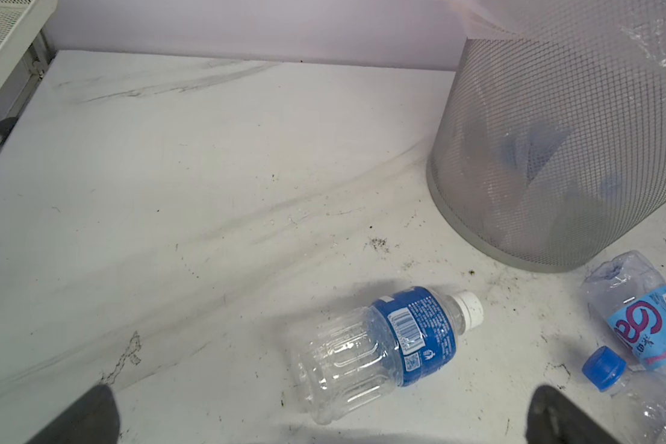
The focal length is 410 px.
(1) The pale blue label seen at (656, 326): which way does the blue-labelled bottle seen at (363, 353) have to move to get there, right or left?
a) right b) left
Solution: a)
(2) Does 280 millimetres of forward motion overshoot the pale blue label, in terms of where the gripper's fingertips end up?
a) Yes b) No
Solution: a)
